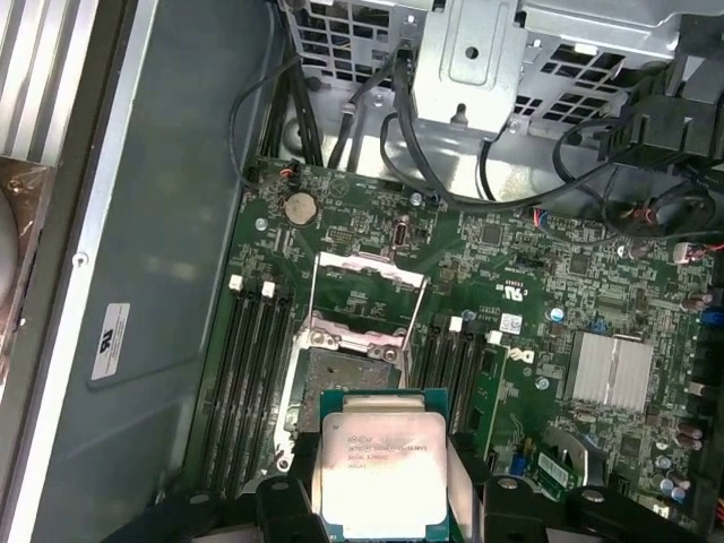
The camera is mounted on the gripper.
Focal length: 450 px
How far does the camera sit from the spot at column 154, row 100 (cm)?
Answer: 17.1 centimeters
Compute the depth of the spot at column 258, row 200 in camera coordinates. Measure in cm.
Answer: 29.2 centimeters
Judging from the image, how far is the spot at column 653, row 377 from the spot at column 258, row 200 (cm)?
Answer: 27.4 centimeters
